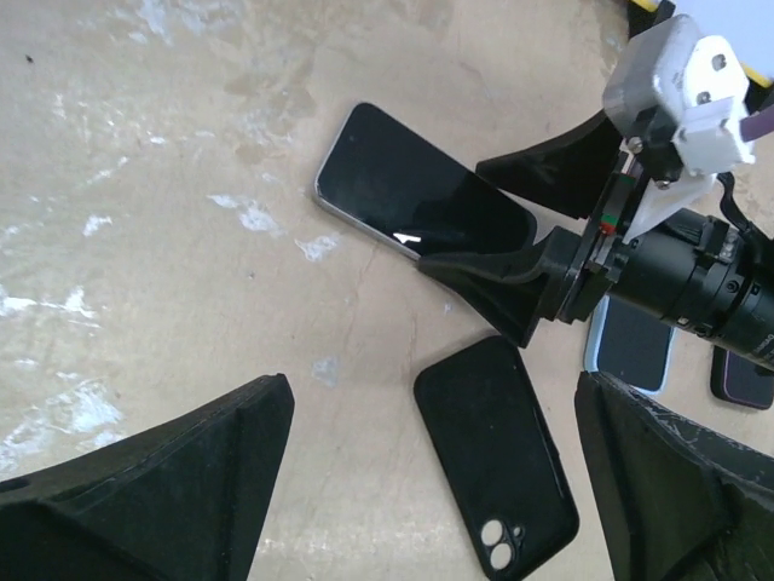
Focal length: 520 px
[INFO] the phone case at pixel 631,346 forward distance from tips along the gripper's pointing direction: 0.152 m
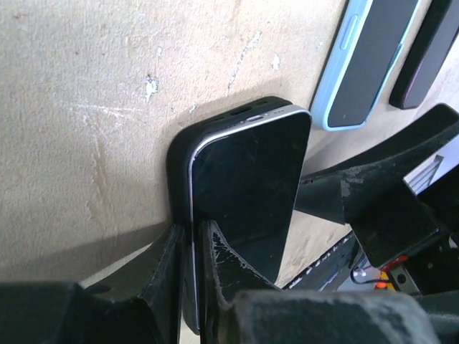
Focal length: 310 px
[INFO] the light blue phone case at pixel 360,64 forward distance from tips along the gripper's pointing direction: 0.090 m
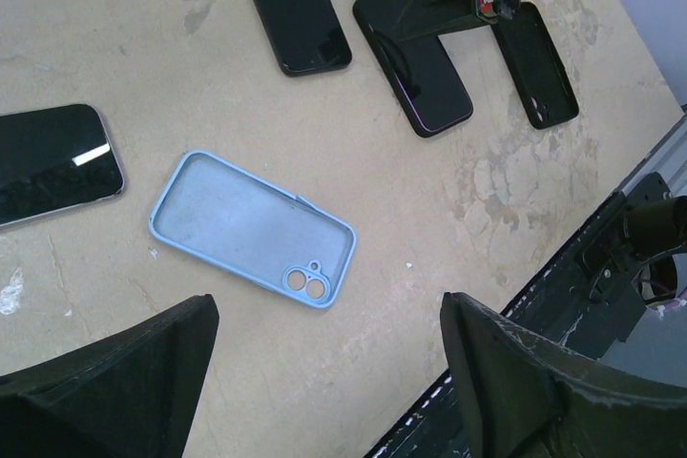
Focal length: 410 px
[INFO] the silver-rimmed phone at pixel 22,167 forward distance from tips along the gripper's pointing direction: 0.128 m
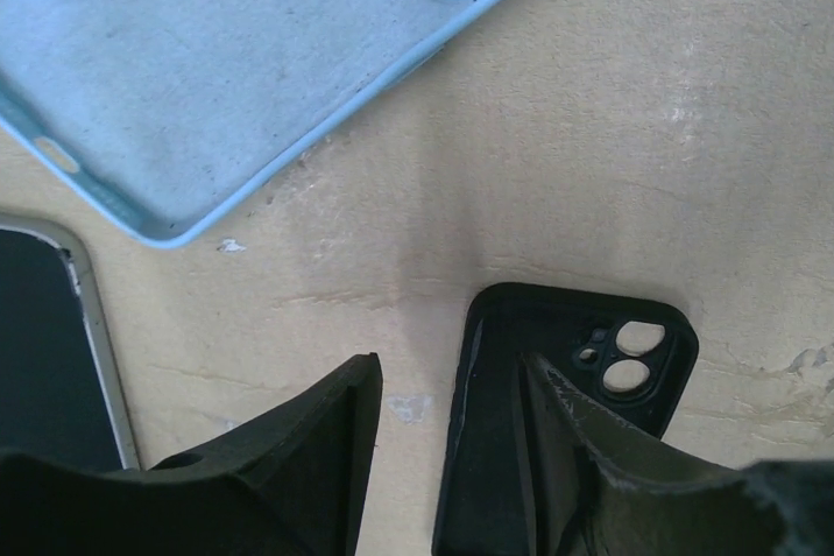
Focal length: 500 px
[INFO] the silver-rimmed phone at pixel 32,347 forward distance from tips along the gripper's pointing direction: 0.014 m
